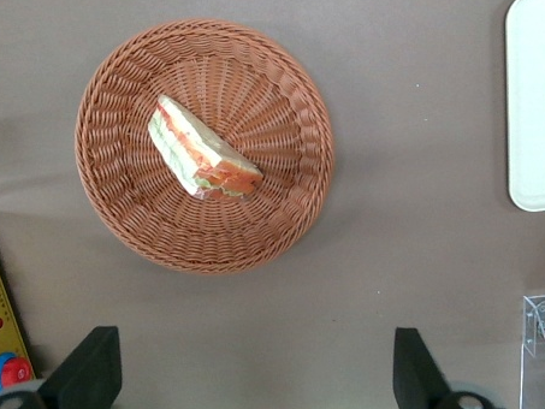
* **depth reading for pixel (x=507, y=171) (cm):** 56.8
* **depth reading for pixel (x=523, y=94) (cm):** 53.8
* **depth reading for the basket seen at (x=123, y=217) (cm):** 57.1
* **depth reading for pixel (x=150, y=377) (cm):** 68.5
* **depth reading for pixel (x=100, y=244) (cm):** 62.9
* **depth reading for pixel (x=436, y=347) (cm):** 64.6
